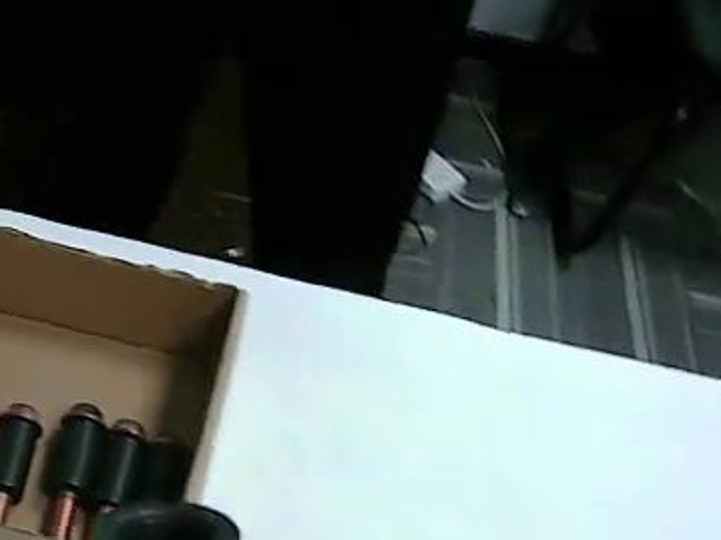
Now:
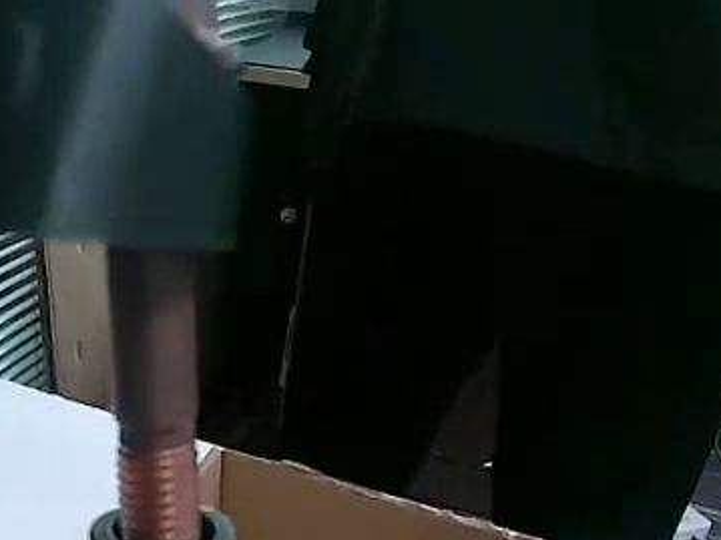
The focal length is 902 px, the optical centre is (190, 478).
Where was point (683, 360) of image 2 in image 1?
[410, 43]
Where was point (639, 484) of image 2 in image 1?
[375, 171]
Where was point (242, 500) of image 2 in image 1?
out of view
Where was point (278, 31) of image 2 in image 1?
out of view
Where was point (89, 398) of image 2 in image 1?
out of view
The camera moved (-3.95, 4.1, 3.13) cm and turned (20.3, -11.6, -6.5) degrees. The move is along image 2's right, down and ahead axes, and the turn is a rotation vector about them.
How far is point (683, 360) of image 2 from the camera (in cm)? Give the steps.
Match in image 1: (410, 43)
Lens distortion: small
With the camera's turn undone = (410, 43) rotated by (-20.3, 11.6, 6.5) degrees = (616, 411)
Disparity in x = 616 - 683 = -67 px
Pixels from centre = 616 - 190 = 426 px
Depth = (focal length * move right - pixels from centre * move ahead) / disparity = (902 * (-3.95) - 426 * 3.13) / (-67) = (-3562.9 - 1333.38) / (-67) = -4896.28 / (-67) = 73.1 cm
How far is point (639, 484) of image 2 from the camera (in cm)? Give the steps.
Match in image 1: (375, 171)
Lens distortion: small
With the camera's turn undone = (375, 171) rotated by (-20.3, 11.6, 6.5) degrees = (579, 527)
Disparity in x = 579 - 639 = -60 px
Pixels from centre = 579 - 190 = 389 px
Depth = (focal length * move right - pixels from centre * move ahead) / disparity = (902 * (-3.95) - 389 * 3.13) / (-60) = (-3562.9 - 1217.57) / (-60) = -4780.47 / (-60) = 79.7 cm
